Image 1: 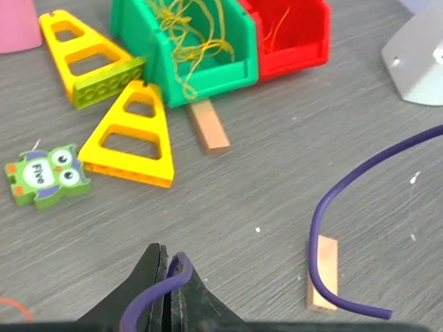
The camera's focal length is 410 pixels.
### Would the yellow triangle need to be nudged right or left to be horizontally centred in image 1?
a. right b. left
a

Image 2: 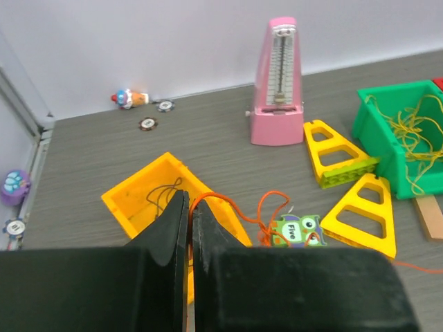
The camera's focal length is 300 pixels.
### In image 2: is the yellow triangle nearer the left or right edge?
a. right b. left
a

